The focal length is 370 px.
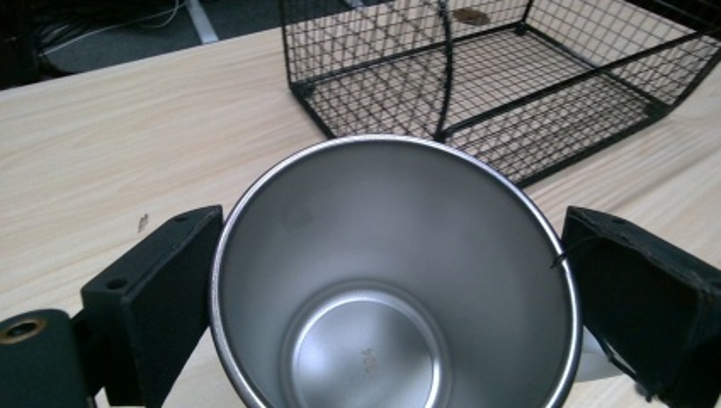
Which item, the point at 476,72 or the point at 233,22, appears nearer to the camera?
the point at 476,72

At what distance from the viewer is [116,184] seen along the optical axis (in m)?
0.273

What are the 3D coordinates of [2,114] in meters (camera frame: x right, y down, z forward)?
(-0.307, -0.077, 0.315)

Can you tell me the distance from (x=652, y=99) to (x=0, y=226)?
1.829 ft

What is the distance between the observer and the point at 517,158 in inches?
11.91

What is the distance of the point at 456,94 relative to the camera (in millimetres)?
366

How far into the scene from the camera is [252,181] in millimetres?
283

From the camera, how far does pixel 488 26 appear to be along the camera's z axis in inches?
18.55

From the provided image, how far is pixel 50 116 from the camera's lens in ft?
1.043

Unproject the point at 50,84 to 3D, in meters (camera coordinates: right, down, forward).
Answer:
(-0.294, -0.114, 0.346)

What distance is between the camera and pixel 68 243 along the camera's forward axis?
0.787ft

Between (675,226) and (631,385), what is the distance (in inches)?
5.58

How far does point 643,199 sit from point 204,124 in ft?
1.210

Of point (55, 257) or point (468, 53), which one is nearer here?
point (55, 257)

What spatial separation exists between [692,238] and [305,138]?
307mm

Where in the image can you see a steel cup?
[395, 281]

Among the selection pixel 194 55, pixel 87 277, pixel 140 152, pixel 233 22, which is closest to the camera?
pixel 87 277

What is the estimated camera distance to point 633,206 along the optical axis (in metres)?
0.287
